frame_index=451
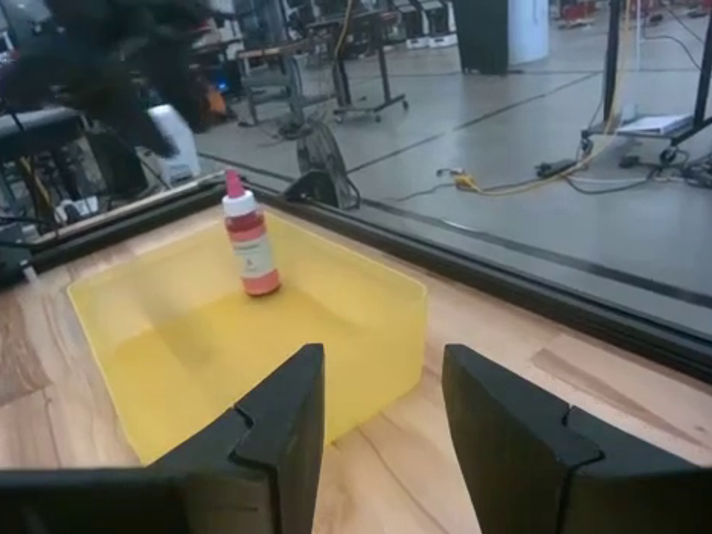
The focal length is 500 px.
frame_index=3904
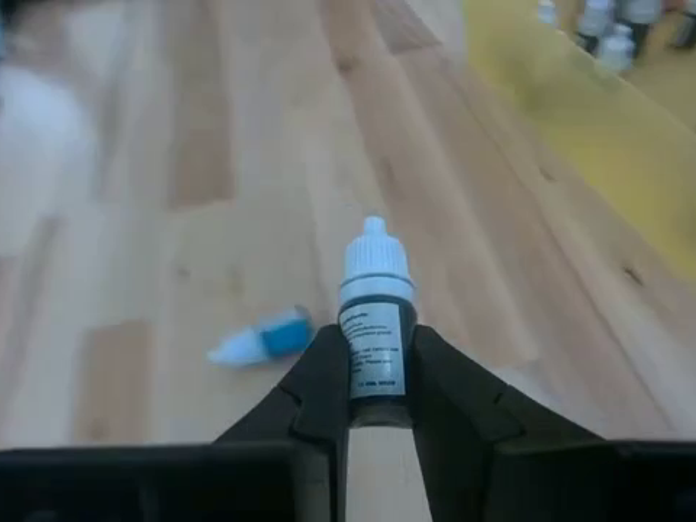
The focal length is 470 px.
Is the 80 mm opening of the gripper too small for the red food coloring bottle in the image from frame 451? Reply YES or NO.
NO.
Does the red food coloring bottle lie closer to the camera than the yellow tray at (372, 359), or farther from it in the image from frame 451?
Farther.
